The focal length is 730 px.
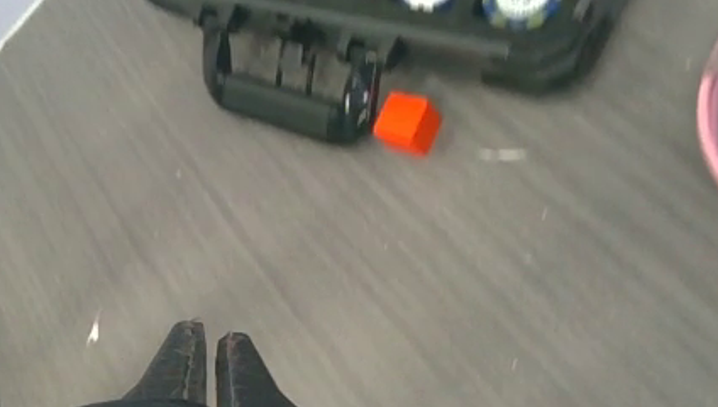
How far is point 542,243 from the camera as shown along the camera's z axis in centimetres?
39.5

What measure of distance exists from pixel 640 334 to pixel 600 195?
7.2 cm

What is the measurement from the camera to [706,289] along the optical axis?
1.180ft

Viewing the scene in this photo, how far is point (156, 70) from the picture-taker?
55.4 cm

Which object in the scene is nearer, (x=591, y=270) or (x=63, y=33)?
(x=591, y=270)

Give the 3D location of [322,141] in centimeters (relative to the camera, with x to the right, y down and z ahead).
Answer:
(-2.5, -3.9, 47.0)

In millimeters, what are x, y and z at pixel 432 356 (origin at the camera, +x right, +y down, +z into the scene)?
(37, 81, 395)

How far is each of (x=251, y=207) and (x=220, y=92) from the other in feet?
0.27

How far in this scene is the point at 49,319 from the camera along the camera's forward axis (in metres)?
0.51

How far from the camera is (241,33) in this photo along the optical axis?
512mm

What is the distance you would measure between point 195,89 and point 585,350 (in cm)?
31.7

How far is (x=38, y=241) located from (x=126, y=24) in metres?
0.19

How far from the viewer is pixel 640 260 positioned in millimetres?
375

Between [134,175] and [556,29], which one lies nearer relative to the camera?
[556,29]

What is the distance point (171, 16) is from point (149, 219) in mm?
170

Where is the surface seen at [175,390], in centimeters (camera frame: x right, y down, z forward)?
(-2.6, 2.7, 10.0)

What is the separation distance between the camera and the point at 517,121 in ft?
1.39

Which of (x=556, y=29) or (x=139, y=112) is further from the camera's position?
(x=139, y=112)

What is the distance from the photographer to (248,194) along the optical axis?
1.571 ft

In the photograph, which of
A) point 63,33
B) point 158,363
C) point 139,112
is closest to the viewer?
point 158,363

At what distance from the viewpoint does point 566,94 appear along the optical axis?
419mm

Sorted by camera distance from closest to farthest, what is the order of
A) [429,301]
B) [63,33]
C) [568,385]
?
[568,385], [429,301], [63,33]

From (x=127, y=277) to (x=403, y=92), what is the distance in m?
0.22
